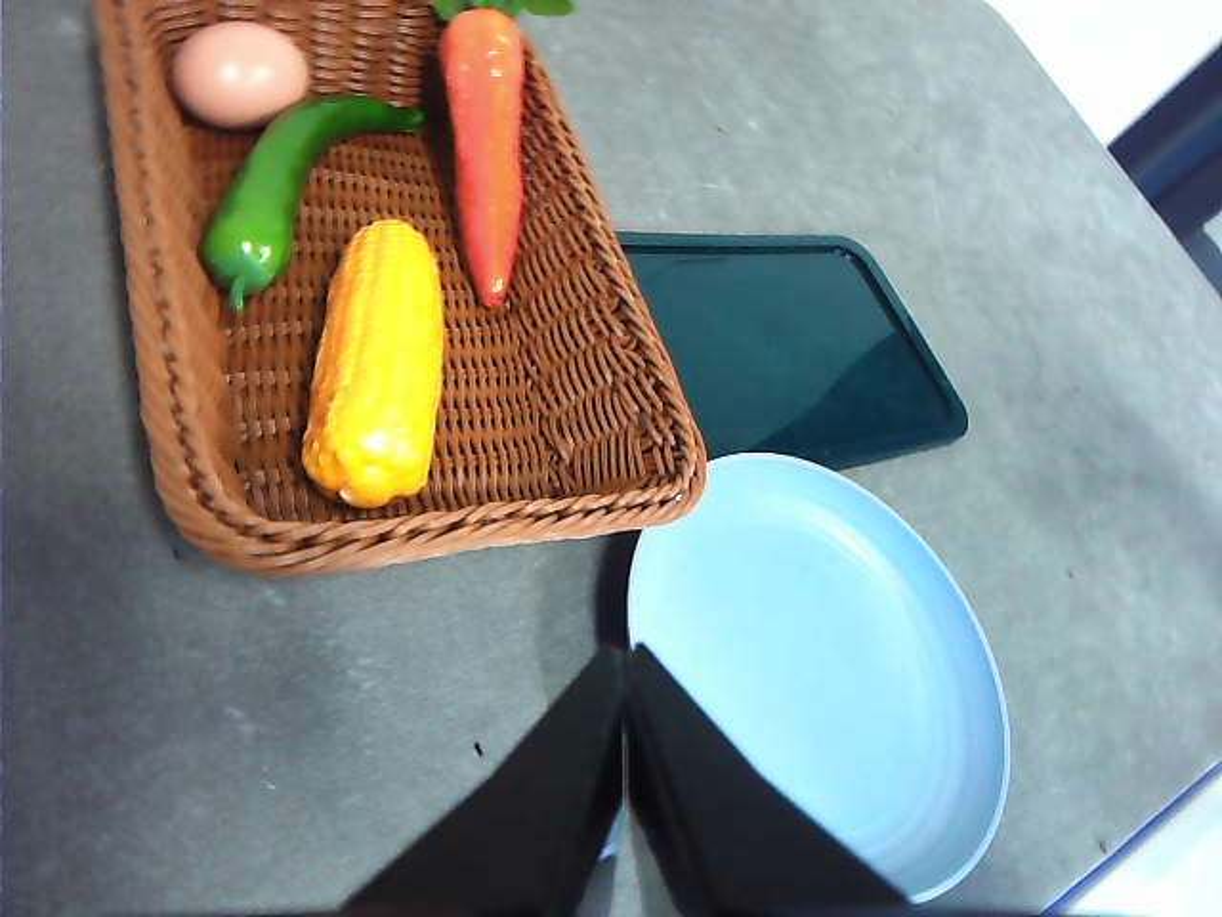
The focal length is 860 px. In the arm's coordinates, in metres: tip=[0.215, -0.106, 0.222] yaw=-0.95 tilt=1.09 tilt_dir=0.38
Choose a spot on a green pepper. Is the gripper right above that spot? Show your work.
Green pepper: at (277, 182)
Going straight down, the gripper lands: below the picture
Offset right in the picture ≈ -0.092 m
Offset up in the picture ≈ 0.261 m
Picture right, in the arm's axes = (cos(yaw), sin(yaw)) = (cos(-0.95), sin(-0.95)) = (0.582, -0.813)
Picture up, in the arm's axes = (-sin(yaw), cos(yaw)) = (0.813, 0.582)
Move = offset right · picture right + offset up · picture up = -0.092 · (0.582, -0.813) + 0.261 · (0.813, 0.582) = (0.159, 0.227) m
Goal = tip + move = (0.215, -0.106) + (0.159, 0.227) = (0.374, 0.121) m
Length of the move = √(0.159² + 0.227²) = 0.277 m
Lined up (within 0.02 m)? 0.277 ≥ 0.02, so no
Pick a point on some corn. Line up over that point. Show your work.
Corn: at (380, 358)
Going straight down, the gripper lands: below the picture
Offset right in the picture ≈ -0.037 m
Offset up in the picture ≈ 0.174 m
Picture right, in the arm's axes = (cos(yaw), sin(yaw)) = (cos(-0.95), sin(-0.95)) = (0.582, -0.813)
Picture up, in the arm's axes = (-sin(yaw), cos(yaw)) = (0.813, 0.582)
Move = offset right · picture right + offset up · picture up = -0.037 · (0.582, -0.813) + 0.174 · (0.813, 0.582) = (0.120, 0.131) m
Goal = tip + move = (0.215, -0.106) + (0.120, 0.131) = (0.335, 0.025) m
Length of the move = √(0.120² + 0.131²) = 0.178 m
Lined up before moving (within 0.02 m)? 0.178 ≥ 0.02, so no
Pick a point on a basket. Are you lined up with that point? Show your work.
Basket: at (573, 383)
Going straight down, the gripper lands: below the picture
Offset right in the picture ≈ 0.047 m
Offset up in the picture ≈ 0.219 m
Picture right, in the arm's axes = (cos(yaw), sin(yaw)) = (cos(-0.95), sin(-0.95)) = (0.582, -0.813)
Picture up, in the arm's axes = (-sin(yaw), cos(yaw)) = (0.813, 0.582)
Move = offset right · picture right + offset up · picture up = 0.047 · (0.582, -0.813) + 0.219 · (0.813, 0.582) = (0.205, 0.089) m
Goal = tip + move = (0.215, -0.106) + (0.205, 0.089) = (0.420, -0.017) m
Length of the move = √(0.205² + 0.089²) = 0.223 m
Lined up (within 0.02 m)? 0.223 ≥ 0.02, so no
